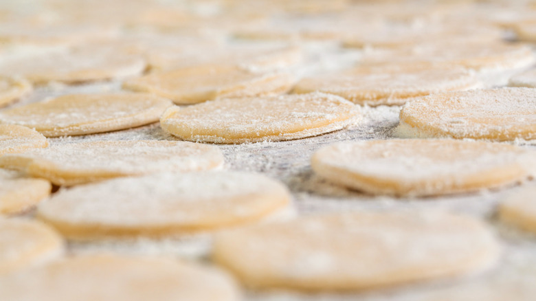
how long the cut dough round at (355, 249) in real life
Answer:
2.7 inches.
